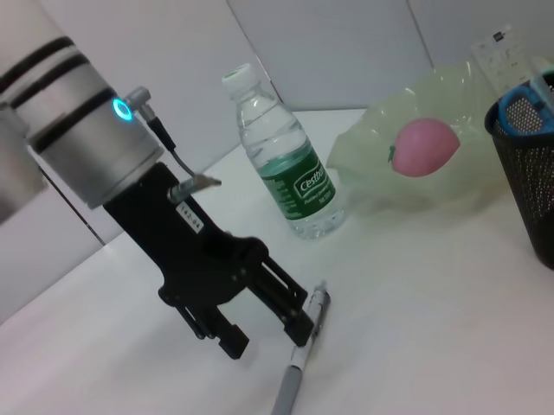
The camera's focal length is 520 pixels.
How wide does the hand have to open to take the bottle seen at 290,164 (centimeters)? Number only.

5.9

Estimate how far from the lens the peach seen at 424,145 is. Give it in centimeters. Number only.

46.5

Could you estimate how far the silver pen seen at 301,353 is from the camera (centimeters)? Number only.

39.2

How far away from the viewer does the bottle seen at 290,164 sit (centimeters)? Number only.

48.7

